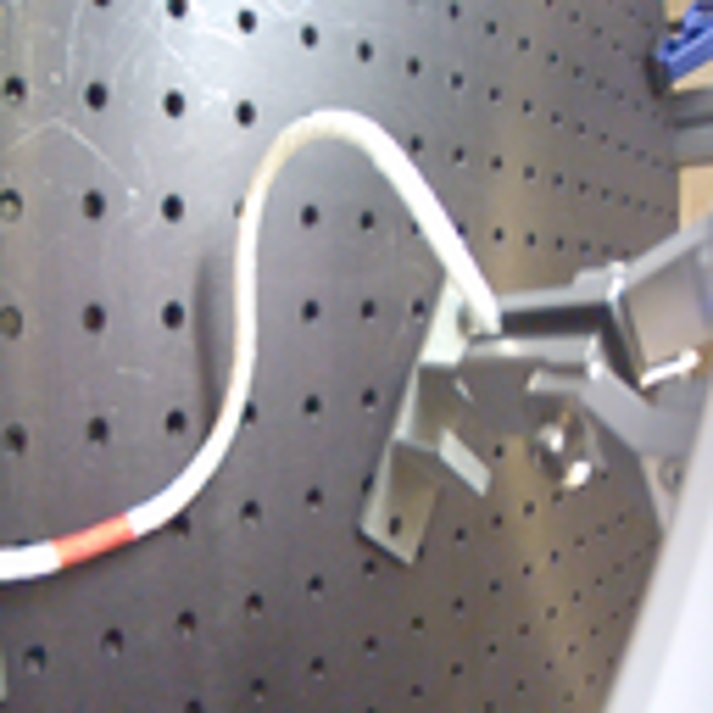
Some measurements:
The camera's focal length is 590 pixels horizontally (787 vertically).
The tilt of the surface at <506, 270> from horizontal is 0 degrees.
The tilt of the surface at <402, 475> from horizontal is 1 degree.
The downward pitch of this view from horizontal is 54 degrees.
